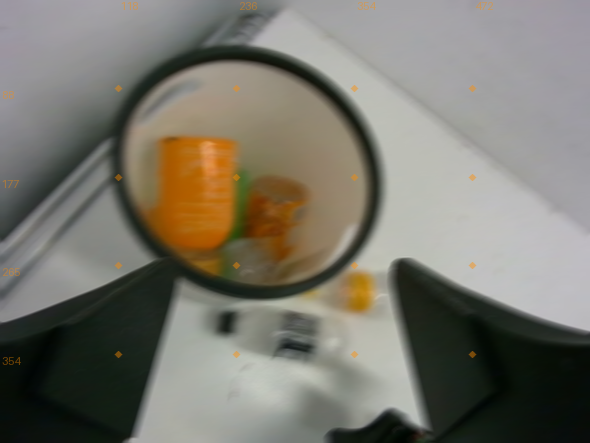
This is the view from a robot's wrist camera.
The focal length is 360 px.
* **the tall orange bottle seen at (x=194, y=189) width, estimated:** 0.059 metres
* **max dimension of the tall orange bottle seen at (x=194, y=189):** 0.087 metres
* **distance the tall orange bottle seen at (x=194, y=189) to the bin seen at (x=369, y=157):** 0.140 metres
